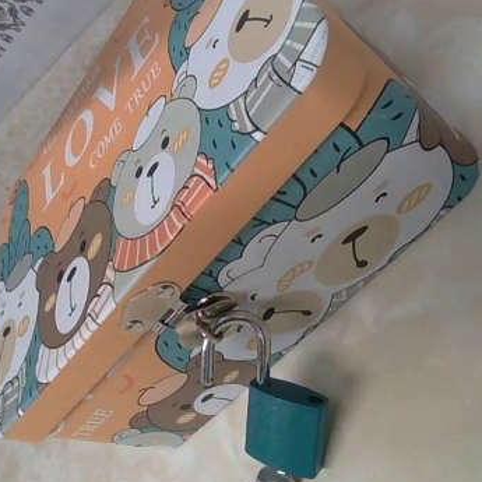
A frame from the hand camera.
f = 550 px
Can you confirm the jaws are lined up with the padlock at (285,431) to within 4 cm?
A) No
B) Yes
A)
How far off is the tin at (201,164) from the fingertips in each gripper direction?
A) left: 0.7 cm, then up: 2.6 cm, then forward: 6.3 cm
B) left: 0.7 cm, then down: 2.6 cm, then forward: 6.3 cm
A)
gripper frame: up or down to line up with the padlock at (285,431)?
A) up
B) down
B)
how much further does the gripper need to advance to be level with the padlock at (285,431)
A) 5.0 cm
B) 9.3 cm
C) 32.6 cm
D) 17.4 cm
A)
